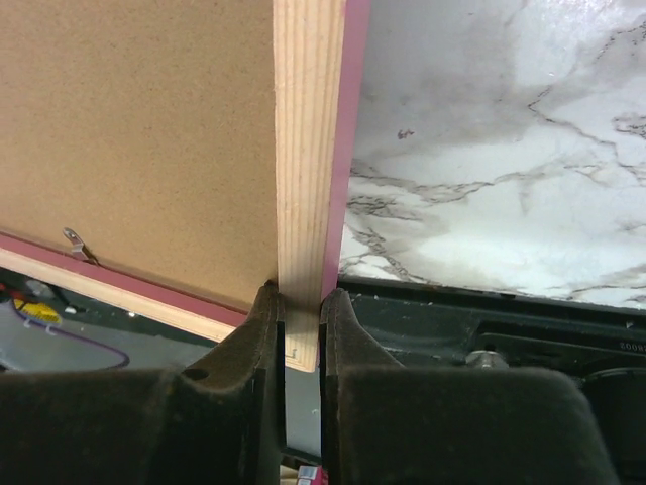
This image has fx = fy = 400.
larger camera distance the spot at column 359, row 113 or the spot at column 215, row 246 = The spot at column 359, row 113
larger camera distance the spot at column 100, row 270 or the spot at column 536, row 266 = The spot at column 536, row 266
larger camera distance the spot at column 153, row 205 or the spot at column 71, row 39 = The spot at column 153, row 205
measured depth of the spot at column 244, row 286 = 6.0 in
